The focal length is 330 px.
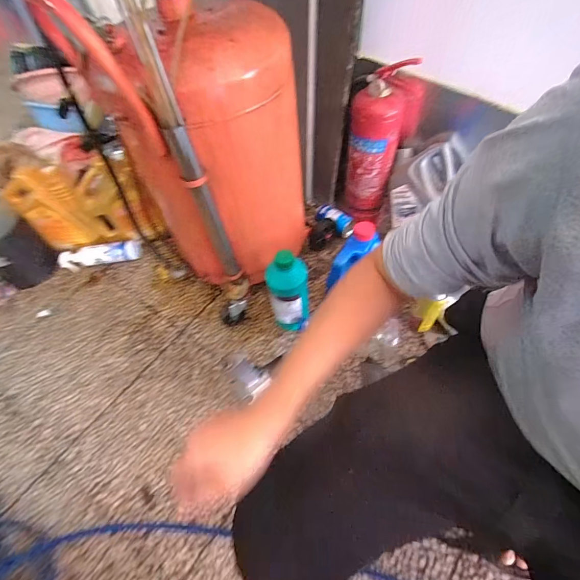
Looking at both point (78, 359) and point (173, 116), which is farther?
point (78, 359)

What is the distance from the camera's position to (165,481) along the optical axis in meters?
0.695

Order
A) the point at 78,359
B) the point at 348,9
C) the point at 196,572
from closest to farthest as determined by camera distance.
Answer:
the point at 196,572 → the point at 348,9 → the point at 78,359

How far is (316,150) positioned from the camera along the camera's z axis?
0.953 metres

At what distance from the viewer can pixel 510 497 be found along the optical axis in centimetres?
34.3

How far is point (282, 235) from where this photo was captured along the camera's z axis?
0.825 m

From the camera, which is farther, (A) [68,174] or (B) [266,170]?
(A) [68,174]

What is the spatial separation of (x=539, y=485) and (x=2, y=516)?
0.964 metres

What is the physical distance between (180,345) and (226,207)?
16.38 inches

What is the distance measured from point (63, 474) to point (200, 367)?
0.363 metres

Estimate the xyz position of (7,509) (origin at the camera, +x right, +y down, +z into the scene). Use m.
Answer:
(-0.595, 0.464, 0.686)

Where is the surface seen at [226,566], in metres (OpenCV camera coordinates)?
(-0.118, 0.519, 0.610)

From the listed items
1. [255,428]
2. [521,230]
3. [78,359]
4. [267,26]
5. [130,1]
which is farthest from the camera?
[78,359]

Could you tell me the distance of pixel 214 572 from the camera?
0.606 metres

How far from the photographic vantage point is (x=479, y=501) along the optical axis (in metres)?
0.351

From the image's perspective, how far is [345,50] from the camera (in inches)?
29.15

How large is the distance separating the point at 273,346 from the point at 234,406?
174 mm

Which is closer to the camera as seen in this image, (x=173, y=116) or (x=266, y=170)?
(x=173, y=116)

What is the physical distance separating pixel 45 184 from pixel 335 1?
2.848 feet

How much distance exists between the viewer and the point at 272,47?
533mm

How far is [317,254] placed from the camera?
3.314 ft

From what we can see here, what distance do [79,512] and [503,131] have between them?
93.1 cm

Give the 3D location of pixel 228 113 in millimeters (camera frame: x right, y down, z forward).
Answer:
(-100, -287, 529)
